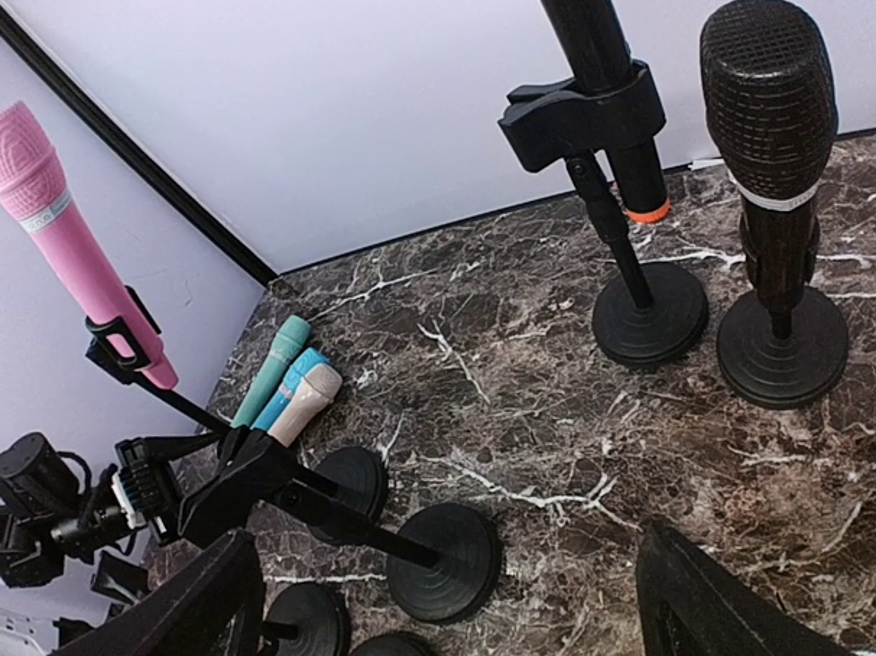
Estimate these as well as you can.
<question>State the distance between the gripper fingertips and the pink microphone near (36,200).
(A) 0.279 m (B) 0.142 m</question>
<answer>A</answer>
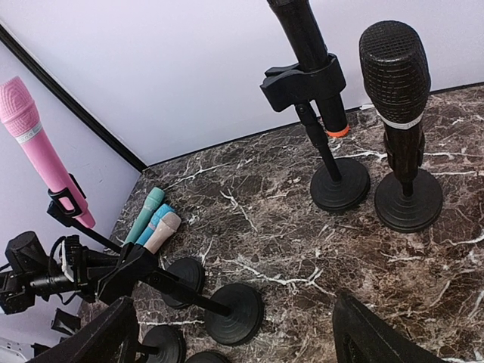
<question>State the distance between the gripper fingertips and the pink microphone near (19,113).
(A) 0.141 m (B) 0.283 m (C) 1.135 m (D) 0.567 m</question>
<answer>B</answer>
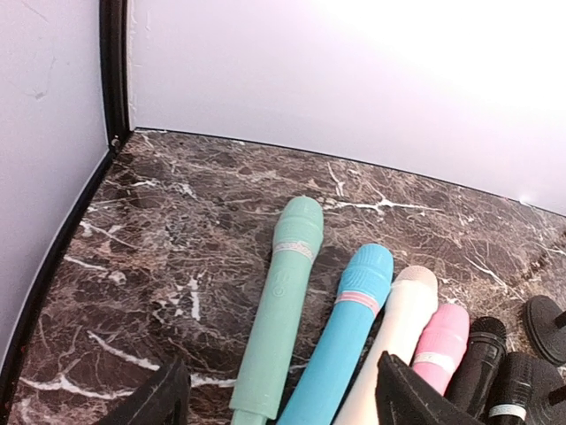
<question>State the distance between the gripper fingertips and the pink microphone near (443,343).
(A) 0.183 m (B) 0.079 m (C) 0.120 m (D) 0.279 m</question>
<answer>A</answer>
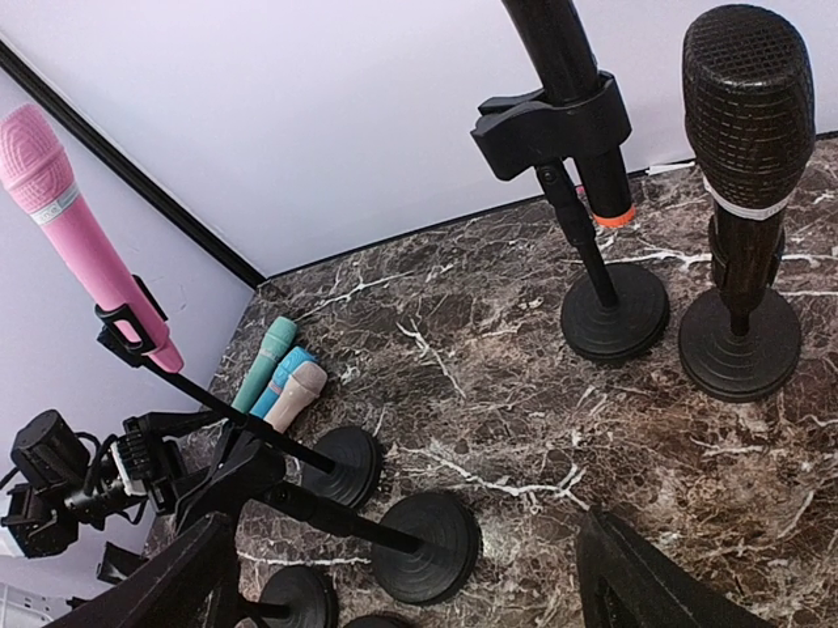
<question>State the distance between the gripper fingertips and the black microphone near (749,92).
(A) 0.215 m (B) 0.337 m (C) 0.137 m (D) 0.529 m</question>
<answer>C</answer>
